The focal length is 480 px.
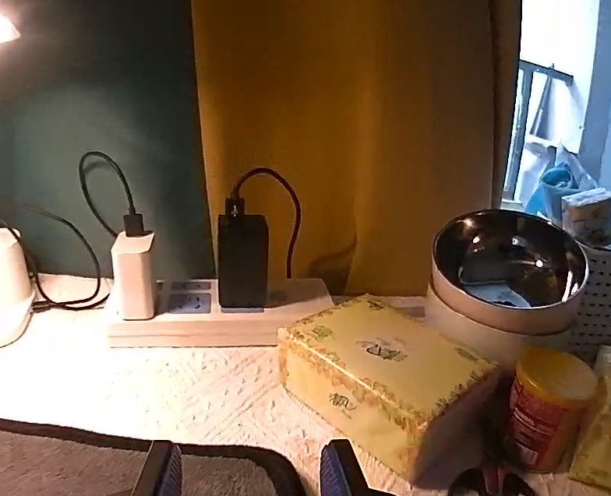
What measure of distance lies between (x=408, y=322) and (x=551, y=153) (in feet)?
6.84

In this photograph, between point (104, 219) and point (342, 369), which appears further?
point (104, 219)

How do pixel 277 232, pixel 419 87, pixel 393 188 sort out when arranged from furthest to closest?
pixel 277 232 → pixel 393 188 → pixel 419 87

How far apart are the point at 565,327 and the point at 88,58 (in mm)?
415

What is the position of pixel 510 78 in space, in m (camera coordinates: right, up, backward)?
(0.174, 0.147, -0.363)

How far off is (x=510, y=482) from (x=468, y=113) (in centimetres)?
27.7

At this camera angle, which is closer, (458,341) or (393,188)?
(458,341)

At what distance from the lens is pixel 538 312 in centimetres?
28.5

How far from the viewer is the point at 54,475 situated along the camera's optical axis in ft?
0.72

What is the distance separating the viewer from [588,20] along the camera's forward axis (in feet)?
5.70

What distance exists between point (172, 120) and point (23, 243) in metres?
0.19

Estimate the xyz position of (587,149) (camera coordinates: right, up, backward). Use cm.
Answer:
(130.4, 50.2, -192.4)

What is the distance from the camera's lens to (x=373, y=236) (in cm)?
41.1

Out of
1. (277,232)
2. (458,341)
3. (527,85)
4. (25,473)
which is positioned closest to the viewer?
(25,473)

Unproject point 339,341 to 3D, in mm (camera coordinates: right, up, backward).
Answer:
(22, -58, -299)

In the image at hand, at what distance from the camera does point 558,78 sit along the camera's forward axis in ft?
6.51

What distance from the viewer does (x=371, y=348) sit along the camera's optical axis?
0.960ft

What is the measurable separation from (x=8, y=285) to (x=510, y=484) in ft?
1.38

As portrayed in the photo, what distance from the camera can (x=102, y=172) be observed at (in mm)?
387

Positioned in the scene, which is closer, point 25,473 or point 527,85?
point 25,473

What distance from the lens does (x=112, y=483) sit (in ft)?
0.73

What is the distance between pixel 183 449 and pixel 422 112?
0.30 meters

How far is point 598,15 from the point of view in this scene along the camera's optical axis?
1.68 m
